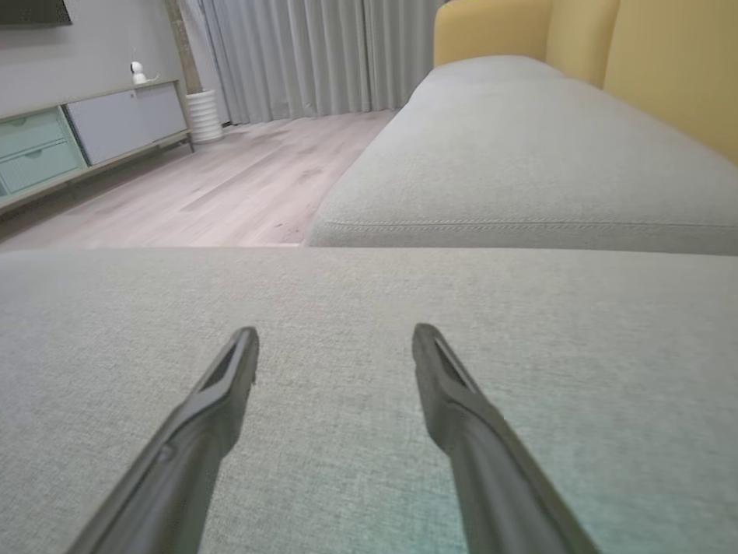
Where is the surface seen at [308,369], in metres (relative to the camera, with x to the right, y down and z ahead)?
(-0.030, 0.046, 0.184)

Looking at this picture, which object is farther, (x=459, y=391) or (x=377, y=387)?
(x=377, y=387)

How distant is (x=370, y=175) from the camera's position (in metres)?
0.573

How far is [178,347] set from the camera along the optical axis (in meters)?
0.207

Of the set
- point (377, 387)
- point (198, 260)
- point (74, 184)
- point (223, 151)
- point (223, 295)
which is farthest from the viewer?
point (223, 151)

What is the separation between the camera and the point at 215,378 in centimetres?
8.5

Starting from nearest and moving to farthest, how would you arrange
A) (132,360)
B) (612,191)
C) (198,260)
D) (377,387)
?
(377,387) < (132,360) < (198,260) < (612,191)

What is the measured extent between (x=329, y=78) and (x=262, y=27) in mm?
699

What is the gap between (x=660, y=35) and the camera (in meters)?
0.871

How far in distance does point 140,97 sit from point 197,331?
8.912ft

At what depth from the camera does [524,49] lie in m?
2.268

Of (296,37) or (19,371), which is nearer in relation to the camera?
(19,371)

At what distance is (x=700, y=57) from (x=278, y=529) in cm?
93.6

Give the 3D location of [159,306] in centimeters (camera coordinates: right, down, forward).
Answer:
(-14.7, 2.0, 25.5)

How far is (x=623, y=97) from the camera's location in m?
1.065

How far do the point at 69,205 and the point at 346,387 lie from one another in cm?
246.8

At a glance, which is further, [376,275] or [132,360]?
[376,275]

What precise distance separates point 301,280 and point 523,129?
52.8 centimetres

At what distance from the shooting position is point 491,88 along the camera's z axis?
1.096 m

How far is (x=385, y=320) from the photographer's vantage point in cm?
21.7

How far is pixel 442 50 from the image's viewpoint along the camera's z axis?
8.009 ft

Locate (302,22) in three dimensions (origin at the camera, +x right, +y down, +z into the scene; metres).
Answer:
(-0.546, -2.079, 3.238)

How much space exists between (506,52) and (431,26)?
106.9 cm
